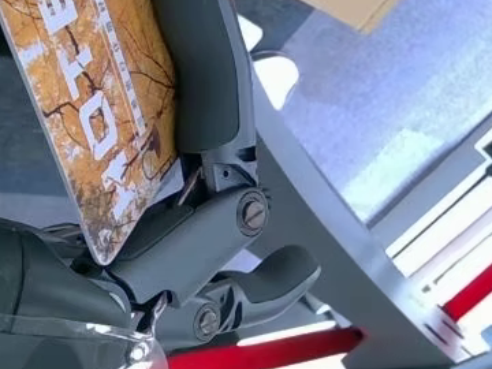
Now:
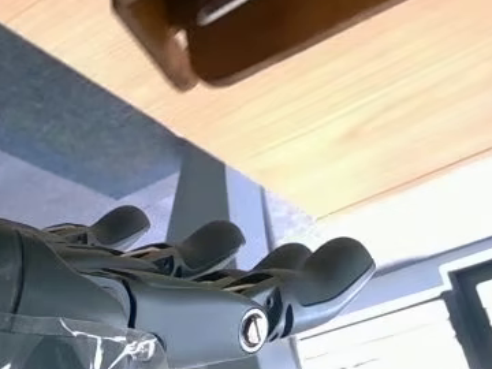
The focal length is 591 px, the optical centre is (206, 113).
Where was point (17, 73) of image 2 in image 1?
[9, 104]
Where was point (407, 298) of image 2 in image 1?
[459, 187]
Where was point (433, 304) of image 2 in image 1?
[484, 183]
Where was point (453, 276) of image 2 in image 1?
[490, 150]
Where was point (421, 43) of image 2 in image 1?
out of view
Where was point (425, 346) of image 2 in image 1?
out of view
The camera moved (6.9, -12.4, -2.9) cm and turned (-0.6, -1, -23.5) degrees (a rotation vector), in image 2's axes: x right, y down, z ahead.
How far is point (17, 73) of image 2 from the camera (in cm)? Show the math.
In image 1: (9, 104)
Lens distortion: small
With the camera's turn undone = (9, 104) rotated by (0.6, 1, 23.5) degrees = (41, 23)
Disparity in y = 23 - 73 = -50 px
Pixels from centre = 23 - 113 = -90 px
Depth = (focal length · move down - pixels from centre · move ahead) / disparity = (591 · (-12.4) - (-90) · (-2.9)) / (-50) = (-7328.4 - 261) / (-50) = -7589.4 / (-50) = 151.8 cm
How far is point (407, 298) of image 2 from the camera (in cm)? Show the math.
In image 1: (459, 187)
Lens distortion: small
With the camera's turn undone = (459, 187) rotated by (0.6, 1, 23.5) degrees = (421, 279)
Disparity in y = 279 - 298 = -19 px
Pixels from centre = 279 - 113 = 166 px
Depth = (focal length · move down - pixels from centre · move ahead) / disparity = (591 · (-12.4) - 166 · (-2.9)) / (-19) = (-7328.4 - (-481.4)) / (-19) = -6847 / (-19) = 360.4 cm
